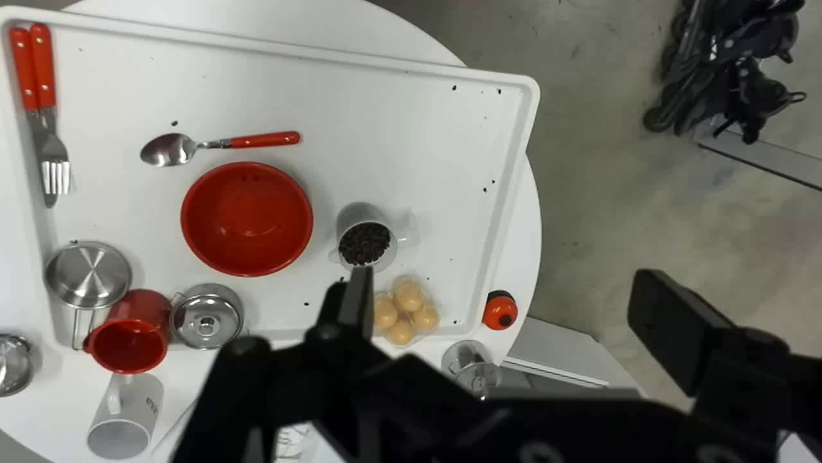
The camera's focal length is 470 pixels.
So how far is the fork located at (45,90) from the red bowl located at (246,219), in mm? 262 millimetres
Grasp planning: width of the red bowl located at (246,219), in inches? 6.5 inches
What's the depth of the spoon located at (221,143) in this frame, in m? 0.605 metres
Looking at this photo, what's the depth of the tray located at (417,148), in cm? 67.8 centimetres
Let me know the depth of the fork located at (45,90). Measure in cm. 53.1 centimetres
